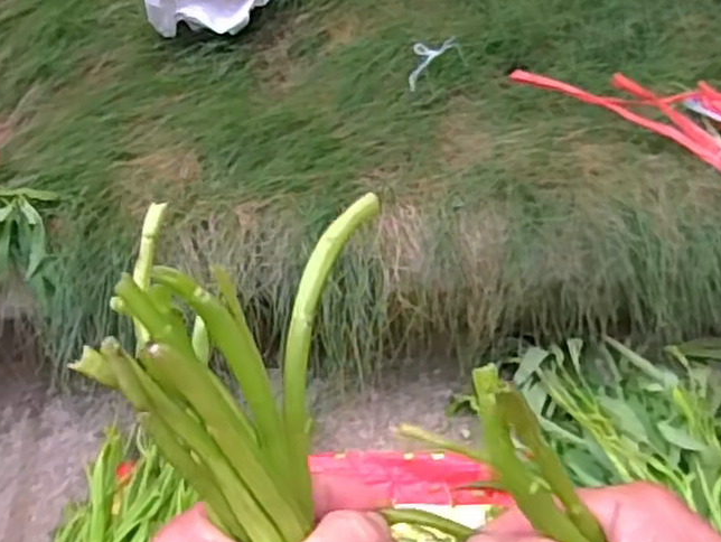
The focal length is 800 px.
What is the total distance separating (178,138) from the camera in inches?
37.39

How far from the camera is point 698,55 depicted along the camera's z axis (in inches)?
38.34

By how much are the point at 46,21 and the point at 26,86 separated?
9.5cm

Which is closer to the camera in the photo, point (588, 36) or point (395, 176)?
point (395, 176)

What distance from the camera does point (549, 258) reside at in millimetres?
769

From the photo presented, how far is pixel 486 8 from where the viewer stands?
40.99 inches

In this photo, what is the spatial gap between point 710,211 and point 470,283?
23.2 cm

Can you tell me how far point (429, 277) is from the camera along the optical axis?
0.77 m

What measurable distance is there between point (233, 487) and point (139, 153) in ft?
2.30

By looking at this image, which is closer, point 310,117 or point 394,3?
point 310,117

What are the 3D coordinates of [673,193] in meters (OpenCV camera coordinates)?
(0.298, -0.075, 0.780)

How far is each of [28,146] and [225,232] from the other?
0.33m

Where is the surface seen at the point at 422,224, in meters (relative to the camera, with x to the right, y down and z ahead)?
(0.062, -0.047, 0.806)

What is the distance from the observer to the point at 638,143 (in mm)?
846

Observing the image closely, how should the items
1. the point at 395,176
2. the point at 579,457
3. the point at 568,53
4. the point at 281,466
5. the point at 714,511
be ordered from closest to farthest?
the point at 281,466 → the point at 714,511 → the point at 579,457 → the point at 395,176 → the point at 568,53

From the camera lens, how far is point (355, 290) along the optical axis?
74.8cm

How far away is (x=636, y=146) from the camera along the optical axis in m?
0.84

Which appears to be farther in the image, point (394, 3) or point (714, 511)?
point (394, 3)

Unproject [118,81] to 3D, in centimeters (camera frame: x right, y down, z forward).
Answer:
(-31.1, -24.3, 99.4)

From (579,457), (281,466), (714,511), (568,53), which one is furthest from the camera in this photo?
(568,53)

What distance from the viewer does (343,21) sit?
1.03 meters

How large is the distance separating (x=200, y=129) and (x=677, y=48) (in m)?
0.58

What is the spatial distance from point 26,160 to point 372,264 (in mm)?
449
